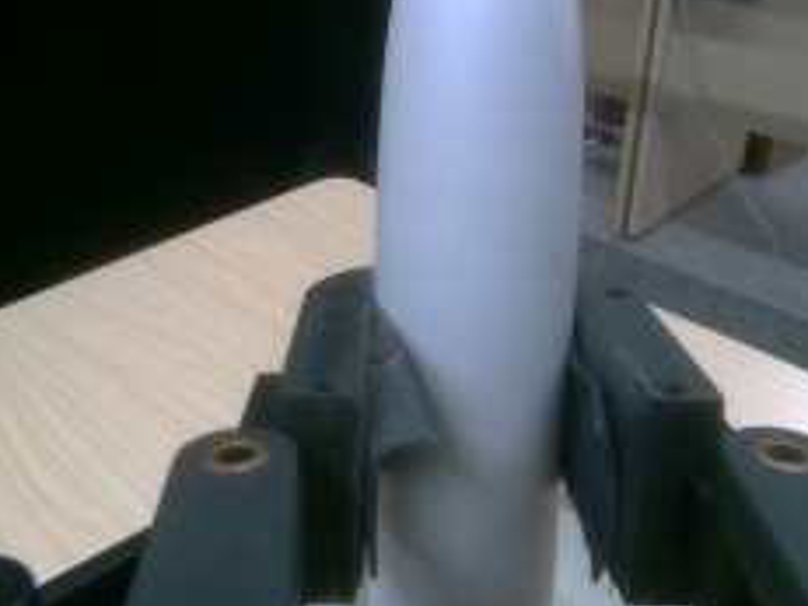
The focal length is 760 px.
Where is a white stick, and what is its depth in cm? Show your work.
Position in the image: (480, 113)
Edge pixels: (378, 277), (573, 285)
Size in pixels = √((573 − 378)² + (285 − 277)²) = 195 px
Physical size ≈ 2.3 cm
Distance from the camera = focal length × physical size ÷ size in pixels = 760 × 2.3 ÷ 195 = 9.0 cm
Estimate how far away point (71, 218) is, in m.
0.75
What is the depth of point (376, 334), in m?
0.09
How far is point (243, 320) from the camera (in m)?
0.49
